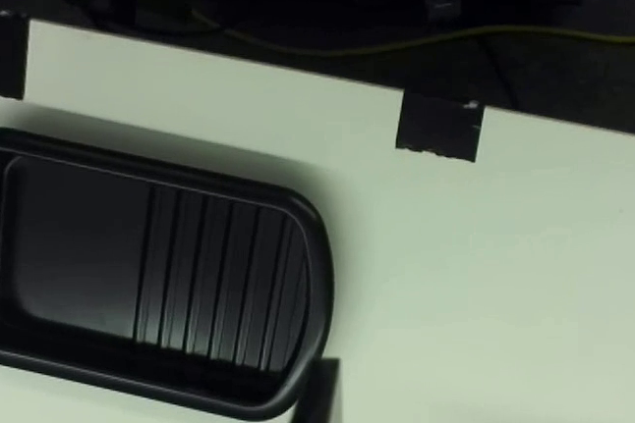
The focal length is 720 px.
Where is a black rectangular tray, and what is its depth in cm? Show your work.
Location: (134, 266)
Endpoints: (108, 386), (157, 162)
Apparent size = sqrt((157 - 108)**2 + (386 - 162)**2) = 229 px
True size ~ 14.8 cm
Depth = focal length * true size / apparent size = 720 * 14.8 / 229 = 46.5 cm
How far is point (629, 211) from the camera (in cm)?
43.8
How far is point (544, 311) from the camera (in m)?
0.456
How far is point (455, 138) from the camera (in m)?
0.440
